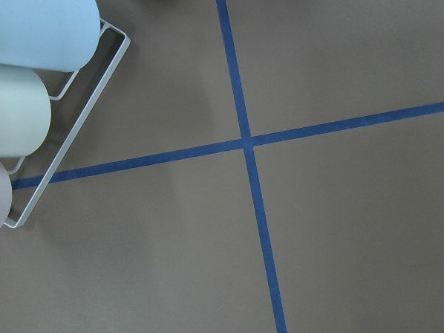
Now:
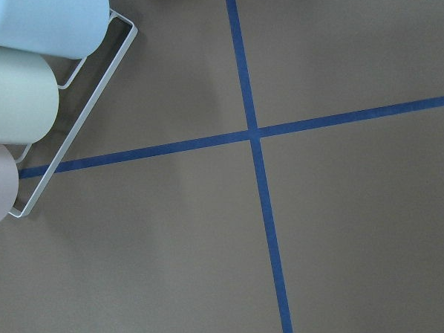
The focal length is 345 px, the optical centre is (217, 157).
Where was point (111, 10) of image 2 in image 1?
[104, 22]
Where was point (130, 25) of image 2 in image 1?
[123, 36]
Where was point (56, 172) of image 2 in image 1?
[51, 182]
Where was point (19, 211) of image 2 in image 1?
[14, 221]
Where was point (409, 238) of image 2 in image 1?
[403, 245]
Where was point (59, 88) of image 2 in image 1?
[52, 99]
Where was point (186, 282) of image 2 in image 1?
[181, 291]
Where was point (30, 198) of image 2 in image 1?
[25, 208]
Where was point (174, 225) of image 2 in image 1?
[168, 234]
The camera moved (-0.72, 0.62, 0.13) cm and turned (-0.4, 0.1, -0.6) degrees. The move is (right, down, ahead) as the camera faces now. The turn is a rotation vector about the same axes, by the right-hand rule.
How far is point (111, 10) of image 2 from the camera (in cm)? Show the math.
In image 1: (104, 22)
Lens distortion: small
With the camera's turn undone = (104, 22) rotated by (0.4, -0.1, 0.6) degrees = (104, 18)
Shift in y = 18 - 10 = 8 px, too small to triangulate
Estimated depth ≈ 34.0 cm
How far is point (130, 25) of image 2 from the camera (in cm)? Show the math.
In image 1: (123, 36)
Lens distortion: small
With the camera's turn undone = (123, 36) rotated by (0.4, -0.1, 0.6) degrees = (123, 32)
Shift in x = 123 - 130 = -7 px, too small to triangulate
Estimated depth ≈ 34.9 cm
